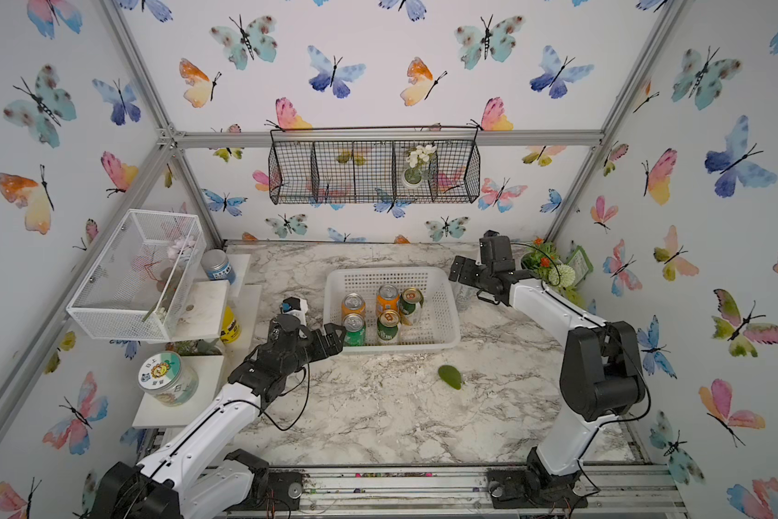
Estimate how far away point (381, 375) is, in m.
0.925
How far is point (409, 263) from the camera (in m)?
1.178
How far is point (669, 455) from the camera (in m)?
0.778
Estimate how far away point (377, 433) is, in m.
0.834
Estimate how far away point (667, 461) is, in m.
0.784
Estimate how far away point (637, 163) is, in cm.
85.2
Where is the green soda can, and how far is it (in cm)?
(354, 332), 88.0 cm
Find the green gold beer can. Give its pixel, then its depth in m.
(388, 320), 0.893 m
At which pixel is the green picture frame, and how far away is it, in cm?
(582, 265), 109.1 cm
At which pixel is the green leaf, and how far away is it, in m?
(449, 374), 0.919 m
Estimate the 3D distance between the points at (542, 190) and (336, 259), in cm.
70.0
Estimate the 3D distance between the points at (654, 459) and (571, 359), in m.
0.579
